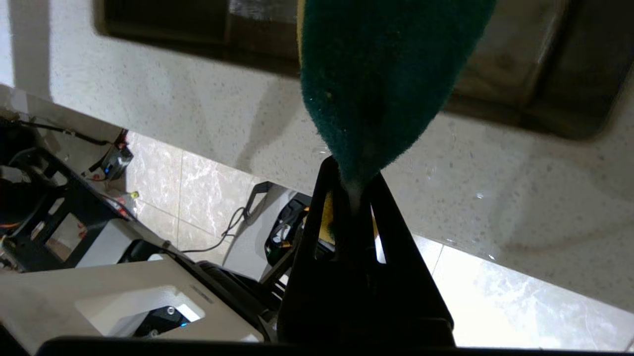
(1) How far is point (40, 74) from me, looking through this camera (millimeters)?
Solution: 429
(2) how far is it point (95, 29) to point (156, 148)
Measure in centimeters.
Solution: 129.0
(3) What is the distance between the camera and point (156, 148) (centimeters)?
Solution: 154.6
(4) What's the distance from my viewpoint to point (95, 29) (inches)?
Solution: 14.5
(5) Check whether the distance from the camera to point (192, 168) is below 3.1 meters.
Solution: Yes
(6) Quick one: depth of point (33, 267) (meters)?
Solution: 0.475
